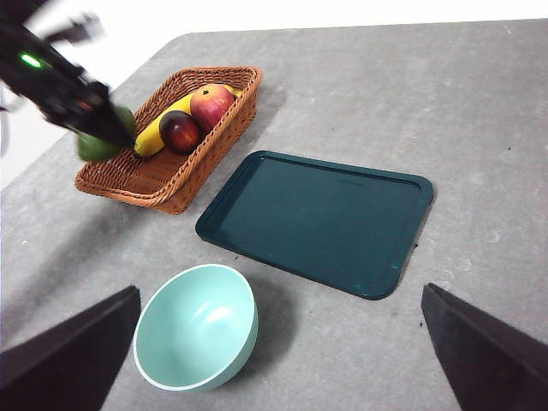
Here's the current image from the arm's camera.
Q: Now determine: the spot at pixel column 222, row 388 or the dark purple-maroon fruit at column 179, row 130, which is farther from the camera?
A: The dark purple-maroon fruit at column 179, row 130.
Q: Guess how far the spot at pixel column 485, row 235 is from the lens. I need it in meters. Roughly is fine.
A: 0.38 m.
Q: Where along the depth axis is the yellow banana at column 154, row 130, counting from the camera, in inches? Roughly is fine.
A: 23 in.
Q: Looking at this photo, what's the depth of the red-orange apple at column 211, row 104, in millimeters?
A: 562 mm.
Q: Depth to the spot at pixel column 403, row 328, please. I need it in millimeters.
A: 350 mm.
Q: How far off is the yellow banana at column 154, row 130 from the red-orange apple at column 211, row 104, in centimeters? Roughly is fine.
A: 10 cm.
